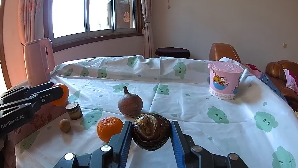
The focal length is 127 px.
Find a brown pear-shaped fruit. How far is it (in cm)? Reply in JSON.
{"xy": [130, 104], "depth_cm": 23.3}
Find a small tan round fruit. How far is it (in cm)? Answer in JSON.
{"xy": [64, 124], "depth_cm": 19.5}
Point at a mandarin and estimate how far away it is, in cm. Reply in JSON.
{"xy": [109, 128], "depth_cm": 17.6}
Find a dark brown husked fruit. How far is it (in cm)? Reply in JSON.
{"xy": [151, 132], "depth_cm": 10.5}
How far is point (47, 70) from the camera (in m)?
0.446
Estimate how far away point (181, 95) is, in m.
0.326
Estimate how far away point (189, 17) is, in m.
2.026
